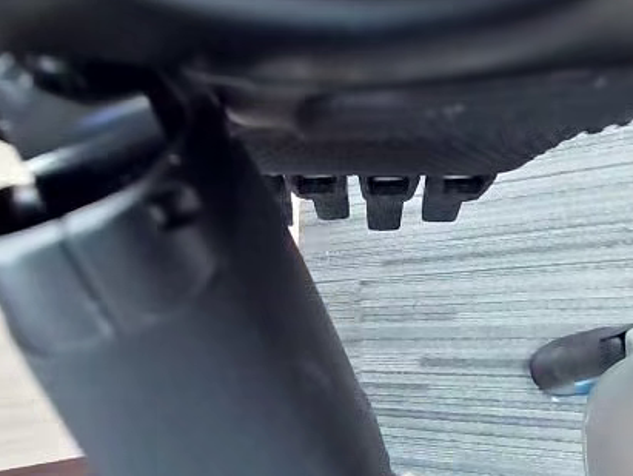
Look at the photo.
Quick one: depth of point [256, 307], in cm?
6 centimetres
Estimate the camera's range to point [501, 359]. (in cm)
56 centimetres
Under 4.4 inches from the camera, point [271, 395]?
yep
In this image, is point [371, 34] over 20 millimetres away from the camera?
yep
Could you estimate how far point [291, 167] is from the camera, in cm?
9 centimetres
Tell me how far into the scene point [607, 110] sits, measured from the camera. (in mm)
66 millimetres
